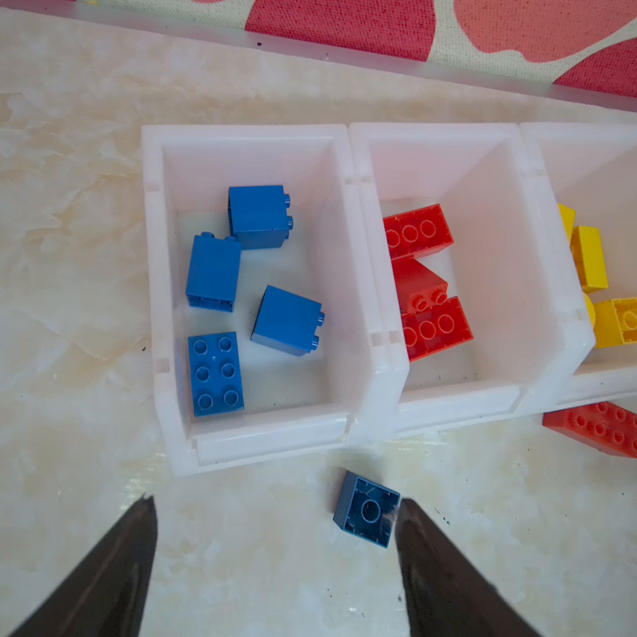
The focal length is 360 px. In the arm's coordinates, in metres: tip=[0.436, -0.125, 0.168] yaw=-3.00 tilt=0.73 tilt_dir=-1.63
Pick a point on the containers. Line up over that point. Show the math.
Containers: pixel (269, 440)
Going straight down, the gripper lands at: (242, 456)
Gap right in the image ≈ 0.015 m
Gap up in the image ≈ 0.009 m
Image right, in the arm's axes = (cos(yaw), sin(yaw)) = (cos(-3.00), sin(-3.00)) = (-0.990, -0.141)
Image up, in the arm's axes = (-sin(yaw), cos(yaw)) = (0.141, -0.990)
Move = gap right · image right + gap up · image up = 0.015 · (-0.990, -0.141) + 0.009 · (0.141, -0.990) = (-0.014, -0.011) m
New position = tip + move = (0.436, -0.125) + (-0.014, -0.011) = (0.422, -0.136) m
Distance to move = √((-0.014)² + (-0.011)²) = 0.018 m
Lined up before moving (within 0.02 m)? 0.018 < 0.02, so yes
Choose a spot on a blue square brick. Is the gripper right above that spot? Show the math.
Blue square brick: pixel (367, 516)
Going straight down, the gripper lands at: (242, 456)
Gap right in the image ≈ 0.081 m
Gap up in the image ≈ -0.038 m
Image right, in the arm's axes = (cos(yaw), sin(yaw)) = (cos(-3.00), sin(-3.00)) = (-0.990, -0.141)
Image up, in the arm's axes = (-sin(yaw), cos(yaw)) = (0.141, -0.990)
Move = gap right · image right + gap up · image up = 0.081 · (-0.990, -0.141) + (-0.038) · (0.141, -0.990) = (-0.086, 0.026) m
New position = tip + move = (0.436, -0.125) + (-0.086, 0.026) = (0.350, -0.099) m
Distance to move = √((-0.086)² + 0.026²) = 0.090 m
Lined up (within 0.02 m)? 0.090 ≥ 0.02, so no
